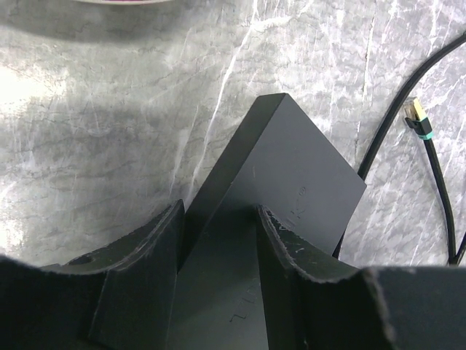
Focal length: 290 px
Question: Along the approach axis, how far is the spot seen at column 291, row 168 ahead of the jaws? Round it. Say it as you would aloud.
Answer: two centimetres

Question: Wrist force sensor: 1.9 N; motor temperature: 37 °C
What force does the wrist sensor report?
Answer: The wrist sensor reports a force of 1.9 N.

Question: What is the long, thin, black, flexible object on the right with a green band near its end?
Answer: It is a cable.

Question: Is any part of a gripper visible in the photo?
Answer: Yes, dark gripper fingers can be seen along the bottom.

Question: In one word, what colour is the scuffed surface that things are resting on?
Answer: Grey

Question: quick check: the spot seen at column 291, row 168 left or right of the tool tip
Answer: right

